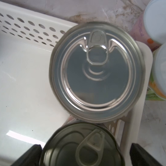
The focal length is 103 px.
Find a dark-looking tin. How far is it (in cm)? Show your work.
Pixel: (81, 155)
Edges: (42, 152), (119, 152)
Size in pixels = 119 - 42 = 77 px
True size ~ 6.7 cm
Depth = focal length * true size / size in pixels = 103 * 6.7 / 77 = 9.0 cm
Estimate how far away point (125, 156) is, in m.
0.116
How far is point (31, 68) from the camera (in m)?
0.199
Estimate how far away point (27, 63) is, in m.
0.199
